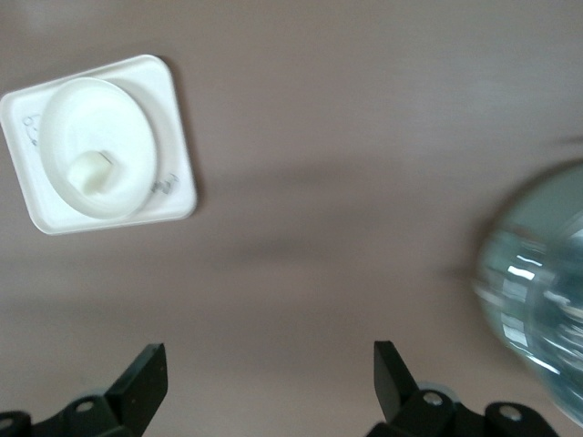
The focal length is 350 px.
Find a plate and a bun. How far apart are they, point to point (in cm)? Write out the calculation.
Plate: pixel (90, 119), depth ≈ 49.4 cm
Bun: pixel (94, 170), depth ≈ 50.6 cm
Gap across the image ≈ 7.0 cm
Depth gap = 50.6 - 49.4 = 1.2 cm
Distance = sqrt(gap across the image^2 + depth gap^2) = sqrt(7.0^2 + 1.2^2) = 7.1 cm
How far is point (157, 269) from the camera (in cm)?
53.3
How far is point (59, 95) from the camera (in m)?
0.488
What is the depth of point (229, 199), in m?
0.480
